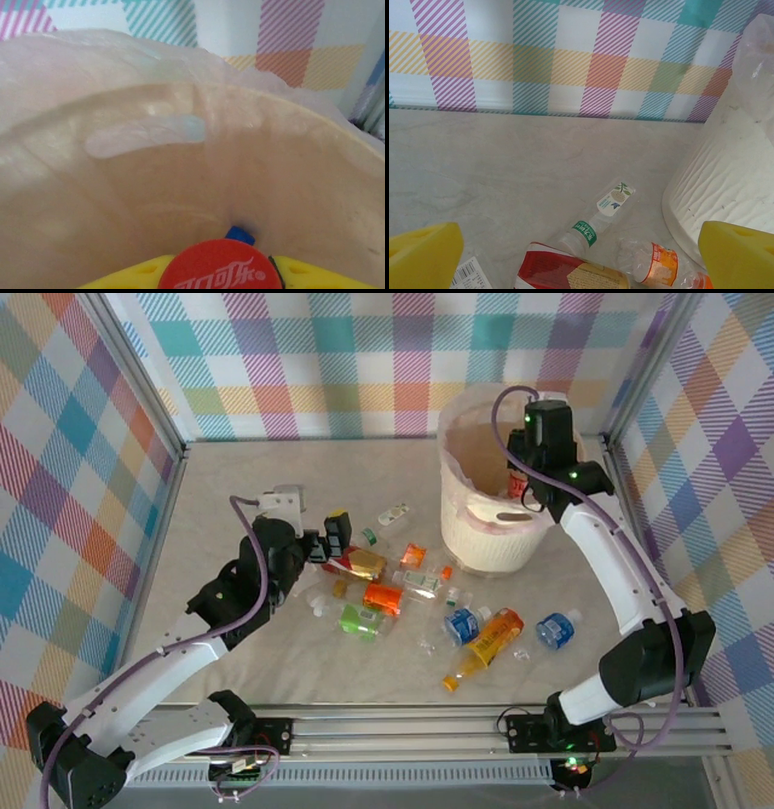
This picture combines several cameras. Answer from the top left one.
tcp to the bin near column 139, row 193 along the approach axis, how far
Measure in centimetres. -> 13.7 centimetres
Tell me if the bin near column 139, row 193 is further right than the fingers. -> Nope
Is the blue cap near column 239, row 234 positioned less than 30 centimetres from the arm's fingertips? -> Yep
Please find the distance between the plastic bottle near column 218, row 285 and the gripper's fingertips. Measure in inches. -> 1.1 inches
